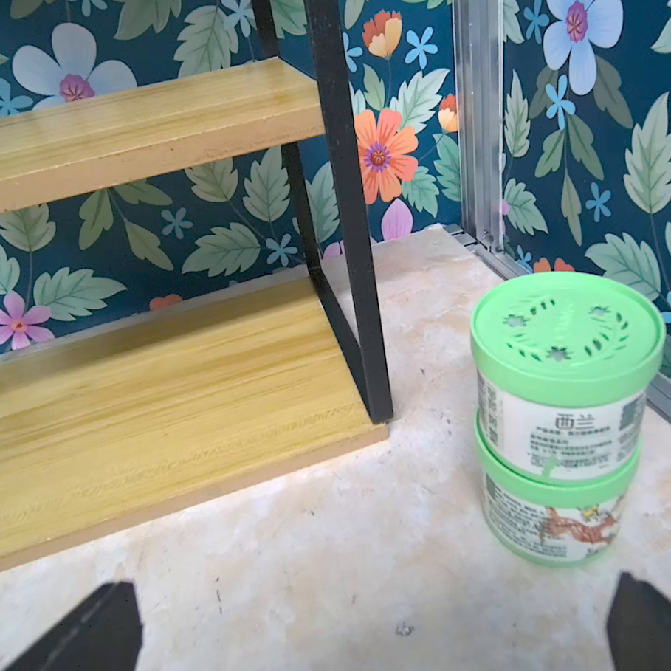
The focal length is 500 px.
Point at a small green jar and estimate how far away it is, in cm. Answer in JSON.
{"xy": [566, 332], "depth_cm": 18.9}
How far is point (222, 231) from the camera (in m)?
0.48
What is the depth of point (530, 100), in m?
0.43
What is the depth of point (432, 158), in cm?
52.0
